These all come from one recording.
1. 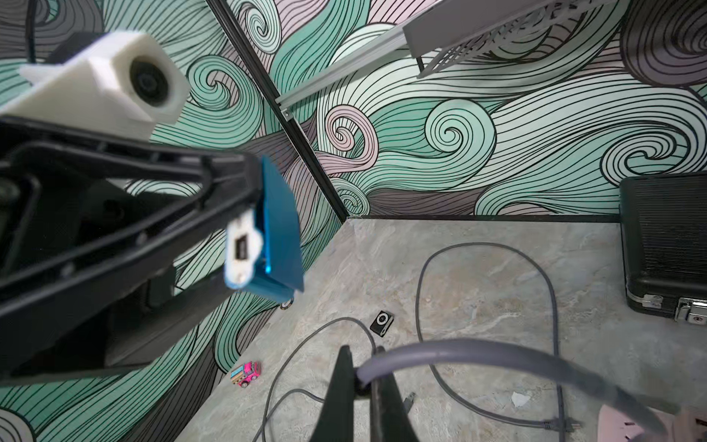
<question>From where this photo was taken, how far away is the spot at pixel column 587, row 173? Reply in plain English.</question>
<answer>43.0 centimetres.</answer>
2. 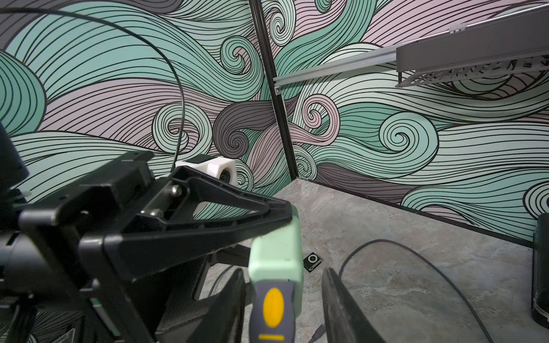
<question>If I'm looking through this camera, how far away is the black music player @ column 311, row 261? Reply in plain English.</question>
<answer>46.9 centimetres or so.</answer>
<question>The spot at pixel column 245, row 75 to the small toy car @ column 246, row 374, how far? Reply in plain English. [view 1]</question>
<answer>65.1 centimetres or so.</answer>
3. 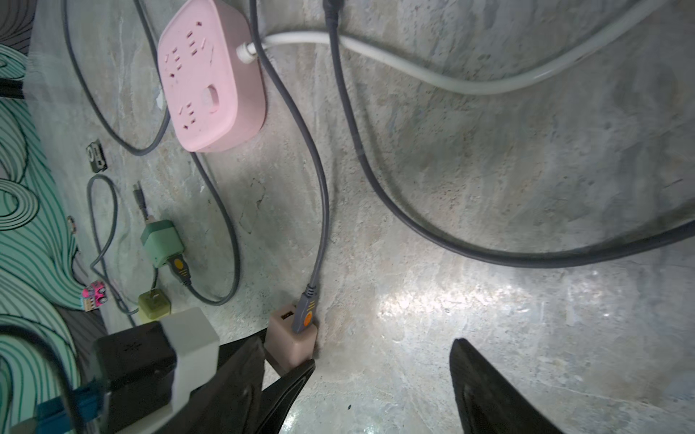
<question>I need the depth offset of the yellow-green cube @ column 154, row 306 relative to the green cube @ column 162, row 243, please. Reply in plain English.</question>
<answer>It's 5.5 centimetres farther away.</answer>
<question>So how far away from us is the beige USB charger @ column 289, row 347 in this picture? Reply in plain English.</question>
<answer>I'd say 20.3 centimetres.</answer>
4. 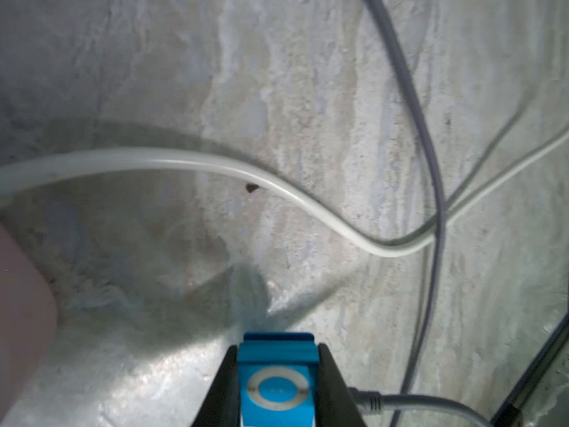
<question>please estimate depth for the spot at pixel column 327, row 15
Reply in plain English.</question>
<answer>That's 10.6 centimetres.</answer>
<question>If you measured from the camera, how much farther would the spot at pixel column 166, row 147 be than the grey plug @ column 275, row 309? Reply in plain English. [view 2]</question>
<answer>48.7 centimetres farther.</answer>
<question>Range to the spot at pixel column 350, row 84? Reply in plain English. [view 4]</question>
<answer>About 11.6 centimetres.</answer>
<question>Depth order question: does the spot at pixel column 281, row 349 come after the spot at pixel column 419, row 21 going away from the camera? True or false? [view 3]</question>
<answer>True.</answer>
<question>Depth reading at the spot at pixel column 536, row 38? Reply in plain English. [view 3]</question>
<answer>Estimated at 11.7 centimetres.</answer>
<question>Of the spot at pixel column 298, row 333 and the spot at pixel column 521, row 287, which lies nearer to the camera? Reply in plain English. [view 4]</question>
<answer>The spot at pixel column 298, row 333 is closer to the camera.</answer>
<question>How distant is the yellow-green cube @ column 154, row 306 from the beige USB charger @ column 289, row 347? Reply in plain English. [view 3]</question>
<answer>The distance is about 28.7 centimetres.</answer>
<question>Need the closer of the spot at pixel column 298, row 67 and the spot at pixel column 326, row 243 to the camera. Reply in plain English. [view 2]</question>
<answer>That would be the spot at pixel column 326, row 243.</answer>
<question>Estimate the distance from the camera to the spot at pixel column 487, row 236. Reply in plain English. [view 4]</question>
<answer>The camera is 19.7 centimetres from the spot at pixel column 487, row 236.</answer>
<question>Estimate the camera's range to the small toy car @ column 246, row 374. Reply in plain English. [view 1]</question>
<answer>Roughly 51.8 centimetres.</answer>
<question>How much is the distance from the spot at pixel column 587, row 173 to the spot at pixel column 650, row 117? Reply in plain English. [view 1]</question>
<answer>That's roughly 10.3 centimetres.</answer>
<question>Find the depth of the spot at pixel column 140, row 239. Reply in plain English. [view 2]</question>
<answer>Its depth is about 7.4 centimetres.</answer>
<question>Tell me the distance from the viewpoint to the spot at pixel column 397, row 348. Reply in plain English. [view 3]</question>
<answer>Roughly 18.5 centimetres.</answer>
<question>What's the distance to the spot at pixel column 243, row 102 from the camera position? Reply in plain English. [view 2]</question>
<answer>About 68.9 centimetres from the camera.</answer>
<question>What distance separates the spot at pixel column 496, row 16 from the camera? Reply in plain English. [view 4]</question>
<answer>The camera is 15.7 centimetres from the spot at pixel column 496, row 16.</answer>
